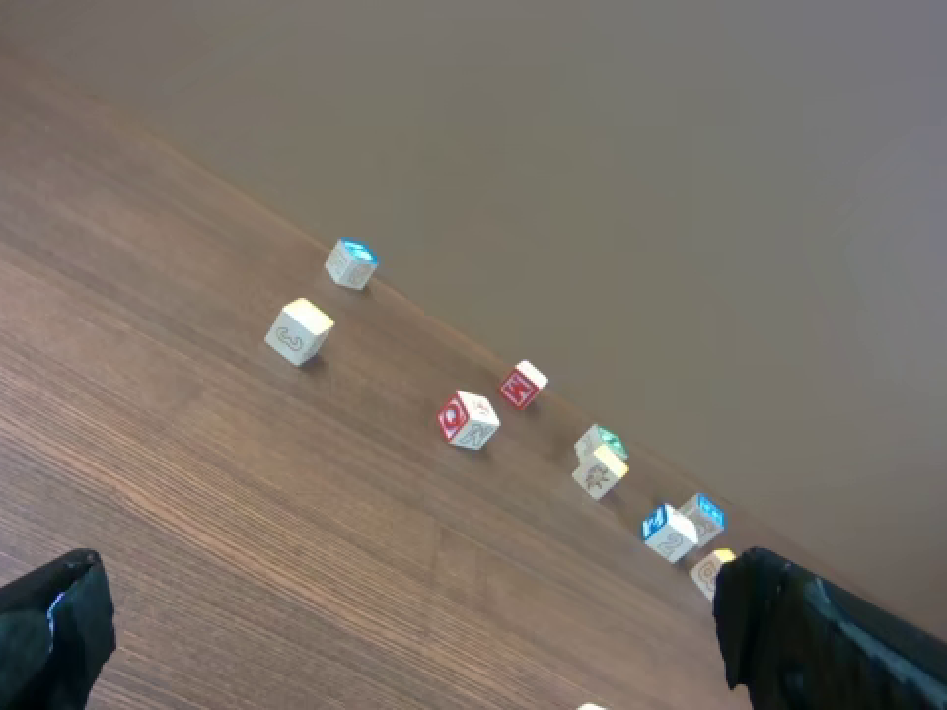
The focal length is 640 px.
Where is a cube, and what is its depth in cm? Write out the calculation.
Pixel: (302, 324)
Edge pixels: (282, 353), (316, 307)
Apparent size = √((316 − 282)² + (353 − 307)²) = 57 px
Real size ≈ 3.8 cm
Depth = focal length × real size / apparent size = 640 × 3.8 / 57 = 42.7 cm
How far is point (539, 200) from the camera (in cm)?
57.6
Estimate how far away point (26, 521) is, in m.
0.248
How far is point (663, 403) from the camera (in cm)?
65.4
